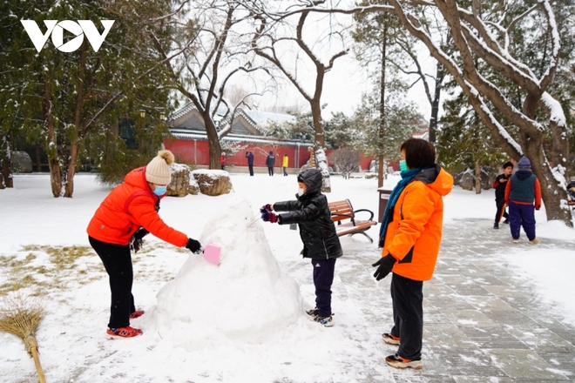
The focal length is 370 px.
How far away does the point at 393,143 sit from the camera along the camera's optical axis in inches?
706

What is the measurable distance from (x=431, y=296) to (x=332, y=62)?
478 inches

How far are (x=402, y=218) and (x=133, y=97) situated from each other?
11.3m

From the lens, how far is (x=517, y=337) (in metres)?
3.47

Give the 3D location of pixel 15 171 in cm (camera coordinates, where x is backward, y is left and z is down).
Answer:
(-2150, 1590, -115)

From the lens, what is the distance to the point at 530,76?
8.45m

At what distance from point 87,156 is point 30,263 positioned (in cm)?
773

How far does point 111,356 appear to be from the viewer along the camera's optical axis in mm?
2990

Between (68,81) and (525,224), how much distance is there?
41.2 feet

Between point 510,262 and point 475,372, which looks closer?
point 475,372

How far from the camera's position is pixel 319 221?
3545mm

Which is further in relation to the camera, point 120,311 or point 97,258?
point 97,258

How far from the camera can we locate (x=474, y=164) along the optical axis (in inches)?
749

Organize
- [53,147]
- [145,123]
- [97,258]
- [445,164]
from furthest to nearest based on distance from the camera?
[445,164] > [145,123] > [53,147] > [97,258]

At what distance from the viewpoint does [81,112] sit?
12.0m

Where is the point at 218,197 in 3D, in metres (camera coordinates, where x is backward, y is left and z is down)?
(-12.88, 2.42, 0.20)

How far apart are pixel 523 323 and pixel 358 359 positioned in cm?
197

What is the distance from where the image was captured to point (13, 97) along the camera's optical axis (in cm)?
1026

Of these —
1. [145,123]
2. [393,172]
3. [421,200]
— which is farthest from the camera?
[393,172]

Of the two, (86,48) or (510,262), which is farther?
(86,48)

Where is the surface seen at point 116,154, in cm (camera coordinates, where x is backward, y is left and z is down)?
(-1347, 626, -136)

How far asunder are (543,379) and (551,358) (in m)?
0.42

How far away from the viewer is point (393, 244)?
2754 mm
